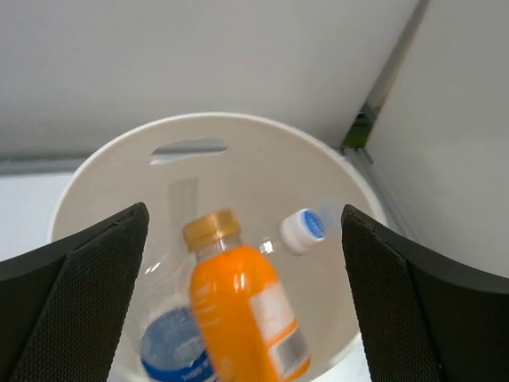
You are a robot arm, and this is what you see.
### How far left or right of the fingertips is the orange bottle? No need to be exact.
Right by 3 mm

### How far does the orange bottle lie from the point of view of this shot? No need to be exact.
204 mm

